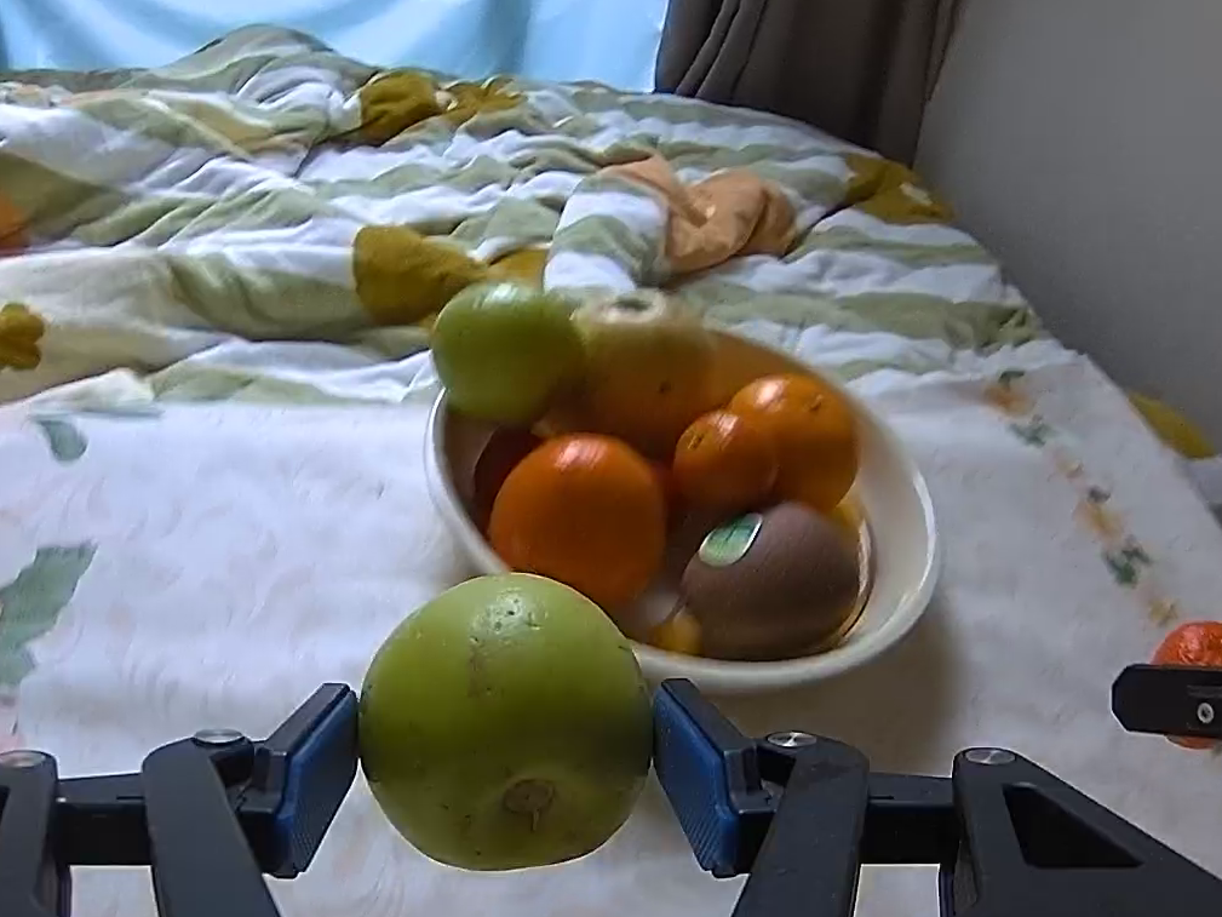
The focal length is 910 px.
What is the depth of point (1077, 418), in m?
0.44
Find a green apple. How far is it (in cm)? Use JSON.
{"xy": [503, 709], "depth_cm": 12.3}
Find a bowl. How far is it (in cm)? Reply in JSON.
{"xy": [893, 511], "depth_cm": 33.5}
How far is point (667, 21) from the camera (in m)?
1.31
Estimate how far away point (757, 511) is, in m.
0.30
